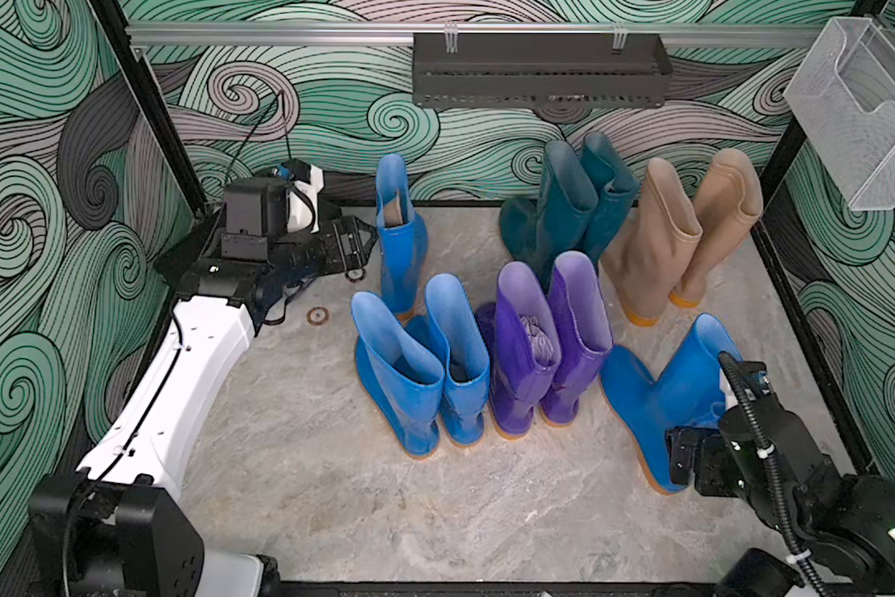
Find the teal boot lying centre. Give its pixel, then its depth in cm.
(614, 194), 89.0 cm
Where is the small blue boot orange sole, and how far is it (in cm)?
(404, 236), 85.1 cm
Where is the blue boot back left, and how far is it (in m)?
(403, 385), 0.694 m
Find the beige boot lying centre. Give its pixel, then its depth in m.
(732, 194), 0.918 m
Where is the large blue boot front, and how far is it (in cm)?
(466, 385), 67.8 cm
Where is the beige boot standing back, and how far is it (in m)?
(644, 261), 0.957 m
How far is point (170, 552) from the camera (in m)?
0.423
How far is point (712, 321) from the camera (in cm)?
72.5
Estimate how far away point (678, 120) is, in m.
1.120
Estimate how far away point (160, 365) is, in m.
0.490
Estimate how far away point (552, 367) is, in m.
0.687
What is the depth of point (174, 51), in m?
1.016
